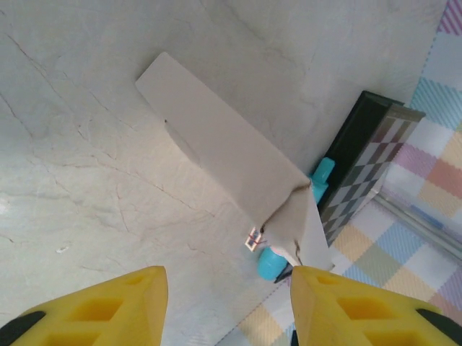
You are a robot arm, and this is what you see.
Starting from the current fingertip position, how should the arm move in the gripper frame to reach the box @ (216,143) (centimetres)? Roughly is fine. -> left: 1 / up: 2 / forward: 7
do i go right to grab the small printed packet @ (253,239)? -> Yep
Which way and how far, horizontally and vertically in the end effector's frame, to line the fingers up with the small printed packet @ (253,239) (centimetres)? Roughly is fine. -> right: 4 / down: 20
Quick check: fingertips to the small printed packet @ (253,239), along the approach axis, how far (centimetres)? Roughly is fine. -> 27
